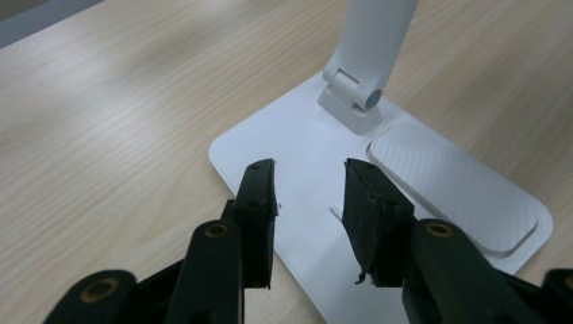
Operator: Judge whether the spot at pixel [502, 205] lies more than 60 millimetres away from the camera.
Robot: Yep.
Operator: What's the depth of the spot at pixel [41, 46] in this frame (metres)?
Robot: 0.343 metres.
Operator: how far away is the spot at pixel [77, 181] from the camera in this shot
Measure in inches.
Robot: 8.5 inches.
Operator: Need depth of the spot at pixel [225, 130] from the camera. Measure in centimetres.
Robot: 22.9 centimetres.
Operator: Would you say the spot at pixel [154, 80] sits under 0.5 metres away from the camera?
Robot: Yep.
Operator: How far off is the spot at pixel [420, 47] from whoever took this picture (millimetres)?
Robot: 258 millimetres.
